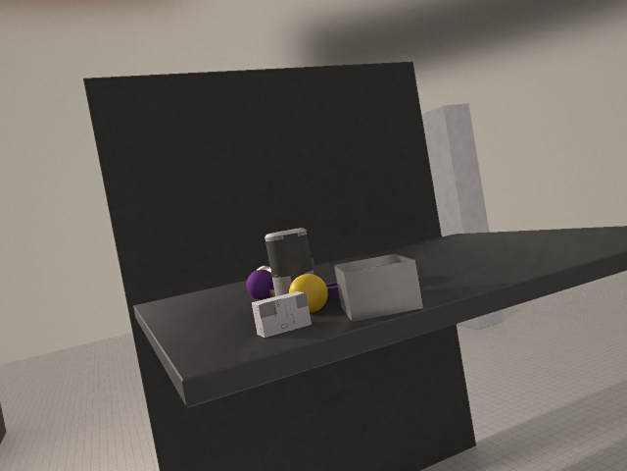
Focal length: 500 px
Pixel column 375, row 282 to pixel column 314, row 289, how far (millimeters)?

110

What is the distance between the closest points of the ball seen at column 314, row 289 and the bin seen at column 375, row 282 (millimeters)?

16

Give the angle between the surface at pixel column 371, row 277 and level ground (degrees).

90

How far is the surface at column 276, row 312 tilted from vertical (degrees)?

0

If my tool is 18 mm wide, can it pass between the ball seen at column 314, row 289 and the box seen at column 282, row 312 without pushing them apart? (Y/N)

Y.

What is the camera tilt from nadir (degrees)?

87

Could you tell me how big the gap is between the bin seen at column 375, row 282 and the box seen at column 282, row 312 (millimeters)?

50

